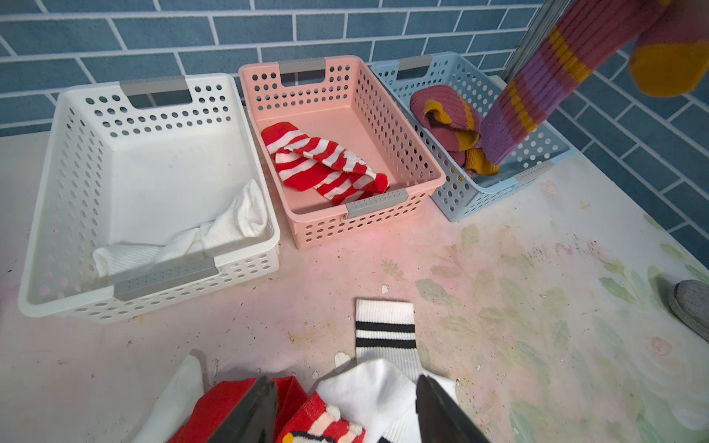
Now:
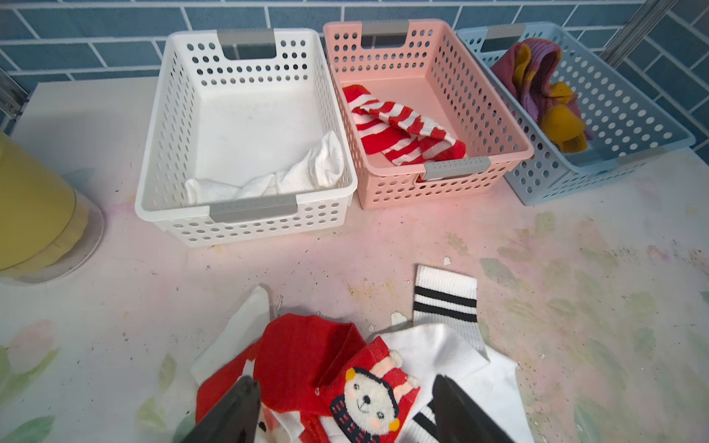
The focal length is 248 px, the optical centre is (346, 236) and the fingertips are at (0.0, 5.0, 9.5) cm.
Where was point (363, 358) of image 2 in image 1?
[300, 420]
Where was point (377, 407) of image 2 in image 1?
out of view
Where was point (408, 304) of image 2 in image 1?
[350, 341]
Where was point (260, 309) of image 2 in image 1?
[191, 382]
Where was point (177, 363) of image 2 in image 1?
out of view
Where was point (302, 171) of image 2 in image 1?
[228, 221]
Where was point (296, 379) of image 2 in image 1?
out of view
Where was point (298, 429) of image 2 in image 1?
out of view
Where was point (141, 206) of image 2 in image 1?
[27, 300]
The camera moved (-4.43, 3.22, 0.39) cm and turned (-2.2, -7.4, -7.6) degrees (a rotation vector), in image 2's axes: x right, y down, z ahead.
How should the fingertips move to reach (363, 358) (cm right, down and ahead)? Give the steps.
In image 1: (300, 420)
Lens distortion: small
Corrected for the turn = (300, 420) rotated by (2.2, 7.4, 7.6) degrees = (311, 397)
Disparity in x = 311 - 363 = -52 px
Pixels from centre = 311 - 346 = -35 px
Depth = (focal length × move right - pixels from centre × move ahead) / disparity = (248 × (-4.43) - (-35) × 0.39) / (-52) = (-1098.64 - (-13.65)) / (-52) = -1084.99 / (-52) = 20.9 cm
Right of the camera ≈ 1.5 cm
Down from the camera ≈ 9.6 cm
From the fingertips = (right, down, depth) - fingertips = (1.5, 9.6, 20.9) - (0.0, 5.0, 9.5) = (1.5, 4.6, 11.4) cm
Between the fingers? no
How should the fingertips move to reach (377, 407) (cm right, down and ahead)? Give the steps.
In image 1: out of view, so can't triangulate
Depth ≈ 21.9 cm
Right of the camera ≈ 2.8 cm
Down from the camera ≈ 14.0 cm
From the fingertips = (right, down, depth) - fingertips = (2.8, 14.0, 21.9) - (0.0, 5.0, 9.5) = (2.8, 9.0, 12.4) cm
Between the fingers? no
